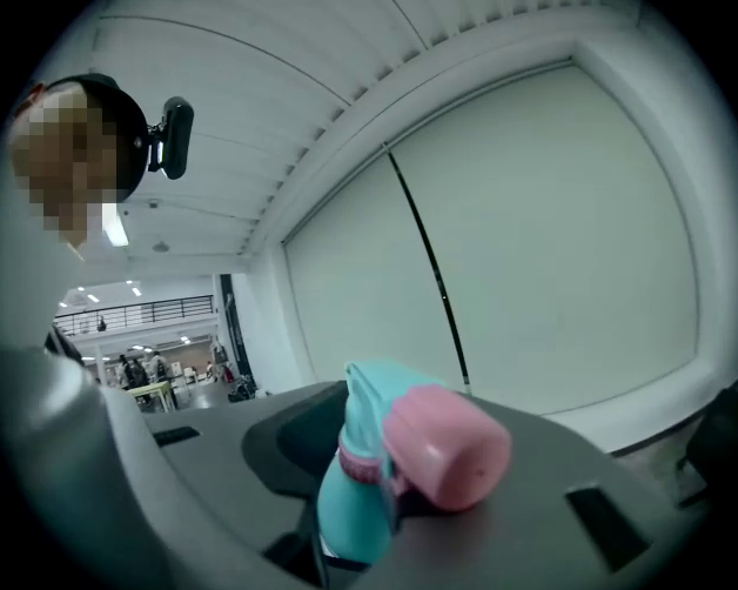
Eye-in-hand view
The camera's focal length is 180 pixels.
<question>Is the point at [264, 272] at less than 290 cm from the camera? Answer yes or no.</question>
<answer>Yes.</answer>
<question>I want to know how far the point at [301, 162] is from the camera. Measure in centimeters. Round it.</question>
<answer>It's roughly 142 cm from the lens.</answer>
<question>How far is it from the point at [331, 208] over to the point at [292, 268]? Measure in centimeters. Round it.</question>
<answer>About 96 cm, straight-line.</answer>
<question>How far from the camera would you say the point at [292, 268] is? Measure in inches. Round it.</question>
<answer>About 85 in.</answer>
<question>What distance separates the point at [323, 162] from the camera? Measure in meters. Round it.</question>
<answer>1.28 m from the camera.</answer>
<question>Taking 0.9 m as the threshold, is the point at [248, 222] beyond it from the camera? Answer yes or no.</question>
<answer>Yes.</answer>
